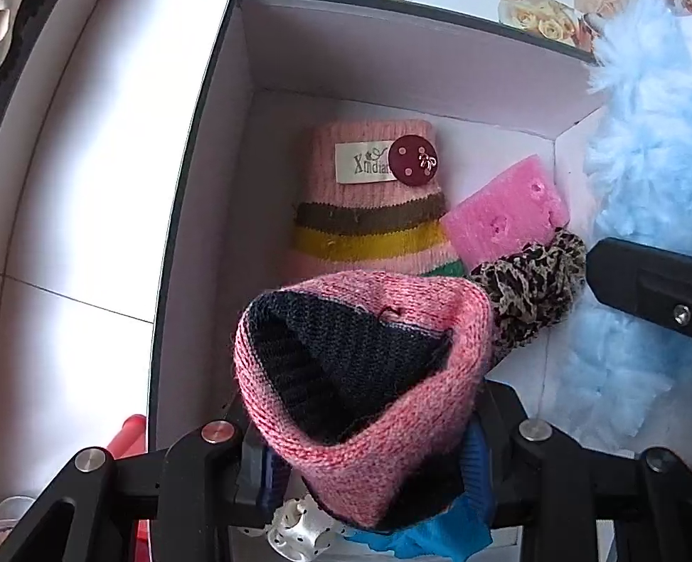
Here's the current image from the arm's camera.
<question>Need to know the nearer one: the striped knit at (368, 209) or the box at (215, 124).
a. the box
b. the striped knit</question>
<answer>a</answer>
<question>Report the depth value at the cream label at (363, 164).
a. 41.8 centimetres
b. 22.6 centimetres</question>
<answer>b</answer>
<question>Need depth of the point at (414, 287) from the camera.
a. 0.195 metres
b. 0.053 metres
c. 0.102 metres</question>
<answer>c</answer>
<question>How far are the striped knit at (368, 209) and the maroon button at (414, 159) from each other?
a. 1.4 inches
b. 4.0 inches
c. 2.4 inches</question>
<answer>a</answer>
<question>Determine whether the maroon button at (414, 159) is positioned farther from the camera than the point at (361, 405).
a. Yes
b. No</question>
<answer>a</answer>
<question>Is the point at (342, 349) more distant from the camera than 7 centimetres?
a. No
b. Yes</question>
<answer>b</answer>
